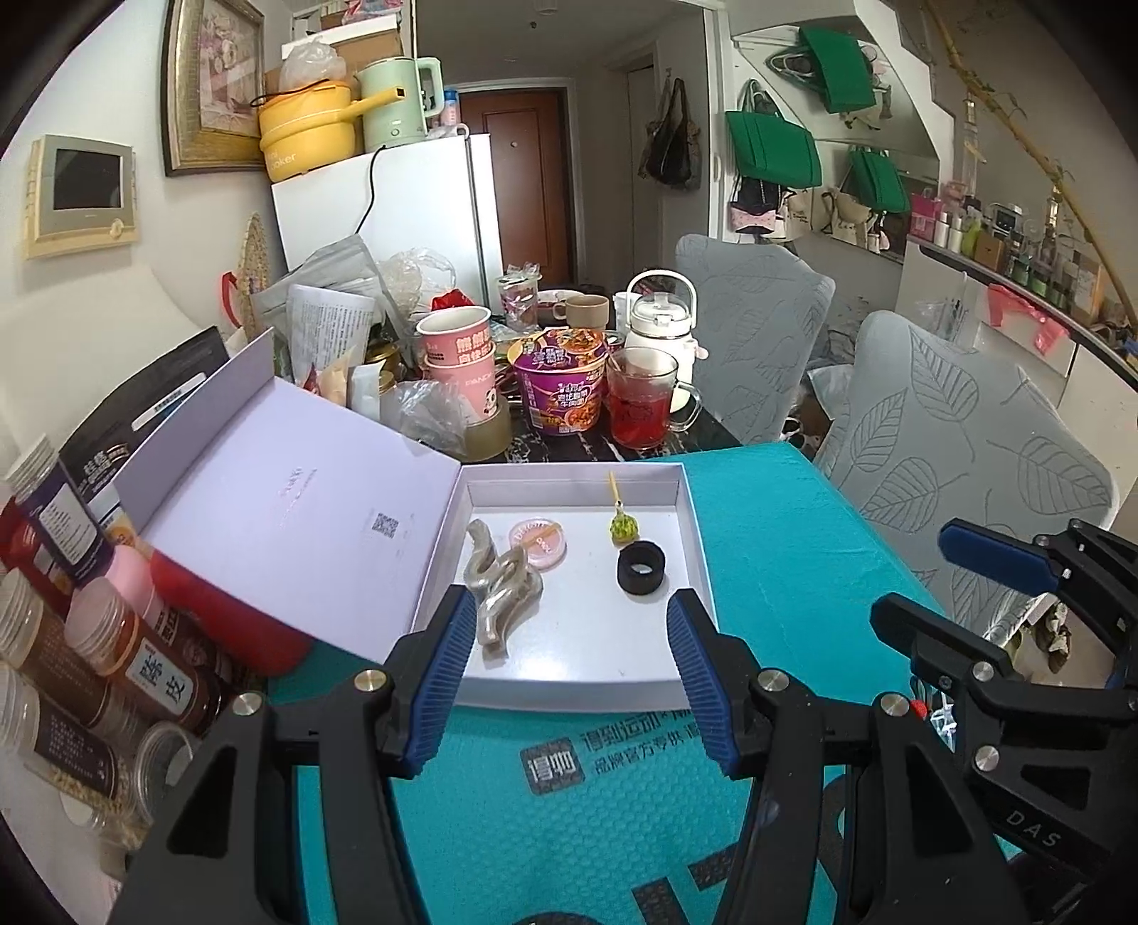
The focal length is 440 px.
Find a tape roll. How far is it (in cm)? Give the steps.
Location: (641, 560)
Edge pixels: (640, 541), (640, 595)
Span in pixels = 595 − 541 = 54 px
Real span ≈ 4.8 cm
Depth = focal length × real span ÷ span in pixels = 440 × 4.8 ÷ 54 = 39.1 cm
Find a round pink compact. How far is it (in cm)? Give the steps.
Location: (543, 538)
Edge pixels: (520, 522), (561, 559)
Span in pixels = √((561 − 520)² + (559 − 522)²) = 55 px
Real span ≈ 5.4 cm
Depth = focal length × real span ÷ span in pixels = 440 × 5.4 ÷ 55 = 43.2 cm
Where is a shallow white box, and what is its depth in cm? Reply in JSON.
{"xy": [298, 505], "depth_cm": 29.4}
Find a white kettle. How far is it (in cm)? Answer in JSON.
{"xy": [661, 322], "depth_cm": 50.8}
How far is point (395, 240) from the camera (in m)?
0.806
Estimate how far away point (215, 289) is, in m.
0.554
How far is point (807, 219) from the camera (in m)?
1.637
